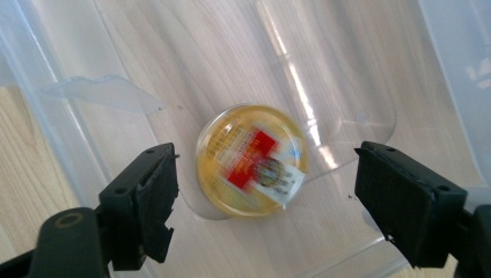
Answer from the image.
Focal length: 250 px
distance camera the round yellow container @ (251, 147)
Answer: 6.5 in
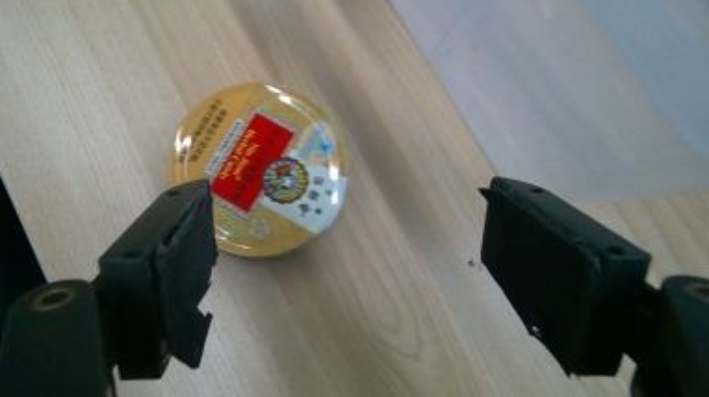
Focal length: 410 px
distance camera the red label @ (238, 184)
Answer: 6.1 in
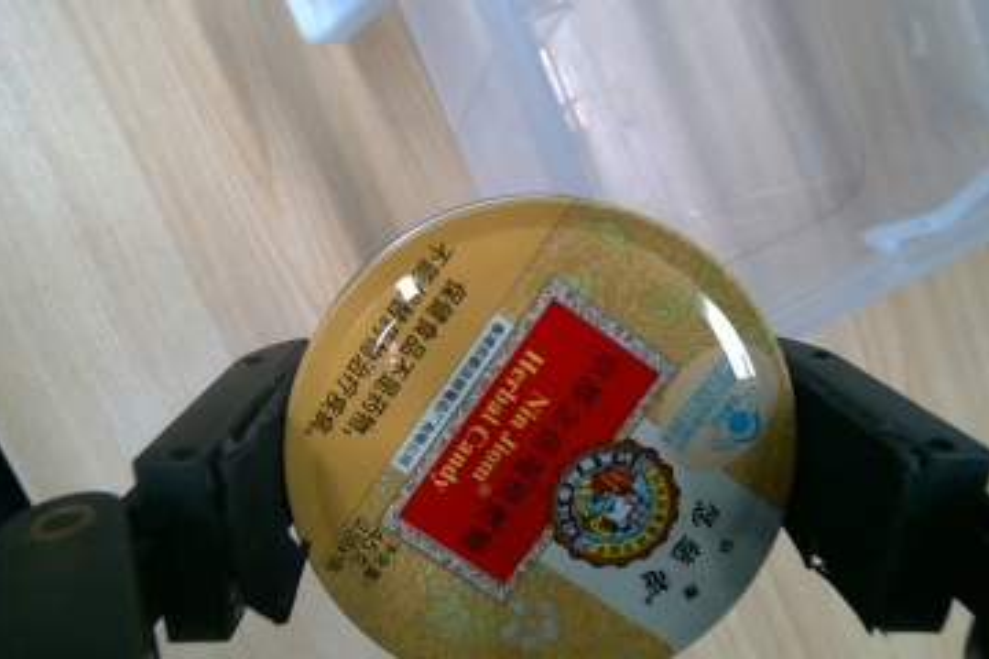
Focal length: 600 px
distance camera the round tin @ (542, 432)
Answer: 3.0 in
